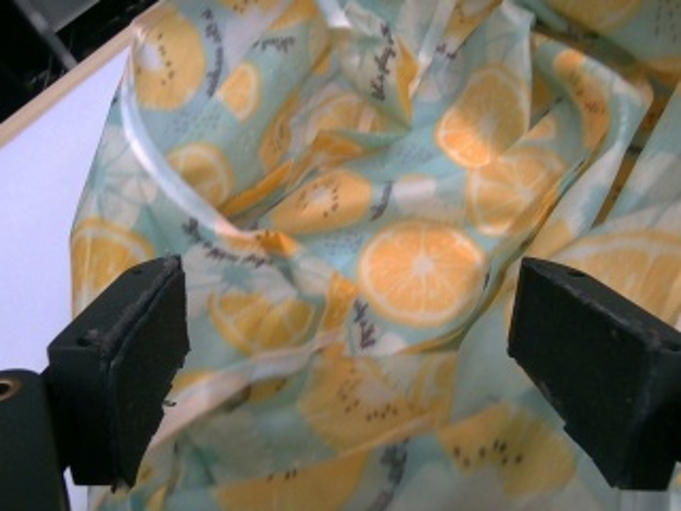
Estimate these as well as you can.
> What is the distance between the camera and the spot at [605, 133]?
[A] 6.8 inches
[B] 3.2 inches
A
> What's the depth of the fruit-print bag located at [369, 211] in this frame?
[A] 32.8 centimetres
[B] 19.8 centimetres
B
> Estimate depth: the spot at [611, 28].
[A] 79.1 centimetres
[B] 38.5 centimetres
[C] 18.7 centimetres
C
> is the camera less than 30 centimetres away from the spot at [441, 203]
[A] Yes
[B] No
A
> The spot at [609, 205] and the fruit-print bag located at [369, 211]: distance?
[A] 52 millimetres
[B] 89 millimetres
B
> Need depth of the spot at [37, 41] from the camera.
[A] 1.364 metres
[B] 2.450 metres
A
